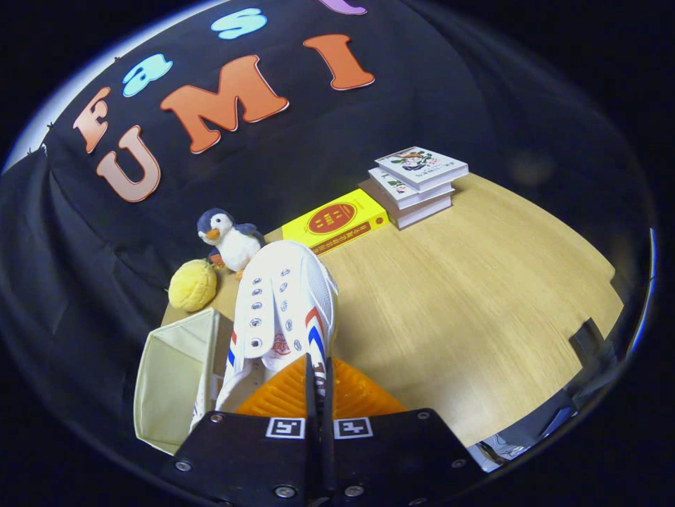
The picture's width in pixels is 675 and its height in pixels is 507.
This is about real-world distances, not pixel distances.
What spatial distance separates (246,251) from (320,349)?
0.498m

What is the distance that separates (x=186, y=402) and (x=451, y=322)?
0.475m

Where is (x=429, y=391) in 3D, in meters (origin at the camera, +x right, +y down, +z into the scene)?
(0.123, 0.198, 0.226)

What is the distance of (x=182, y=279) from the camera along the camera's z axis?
51.3 cm

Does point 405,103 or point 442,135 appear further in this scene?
point 442,135

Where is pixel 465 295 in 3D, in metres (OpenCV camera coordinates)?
(0.208, 0.074, 0.328)

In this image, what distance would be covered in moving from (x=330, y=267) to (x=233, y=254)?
26.1cm

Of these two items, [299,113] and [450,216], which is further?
[299,113]

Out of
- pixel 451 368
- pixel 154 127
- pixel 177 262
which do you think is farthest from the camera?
pixel 177 262

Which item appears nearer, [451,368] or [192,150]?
[451,368]

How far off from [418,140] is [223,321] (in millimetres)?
868

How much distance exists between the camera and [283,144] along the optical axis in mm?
662

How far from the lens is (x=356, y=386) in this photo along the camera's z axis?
0.099 meters

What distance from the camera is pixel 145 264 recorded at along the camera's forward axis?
0.800 metres

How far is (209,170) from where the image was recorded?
659 mm

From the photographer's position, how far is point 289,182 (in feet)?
2.473

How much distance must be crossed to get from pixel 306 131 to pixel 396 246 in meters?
0.518

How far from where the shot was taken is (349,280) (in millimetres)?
458

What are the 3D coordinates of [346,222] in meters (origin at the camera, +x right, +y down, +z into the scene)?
(0.024, -0.087, 0.556)

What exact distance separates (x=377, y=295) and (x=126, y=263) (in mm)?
1108

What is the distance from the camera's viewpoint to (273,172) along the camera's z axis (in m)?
0.718

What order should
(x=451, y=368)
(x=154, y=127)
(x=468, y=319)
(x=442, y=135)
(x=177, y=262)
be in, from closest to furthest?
(x=451, y=368), (x=468, y=319), (x=154, y=127), (x=442, y=135), (x=177, y=262)

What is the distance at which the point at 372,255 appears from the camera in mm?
492
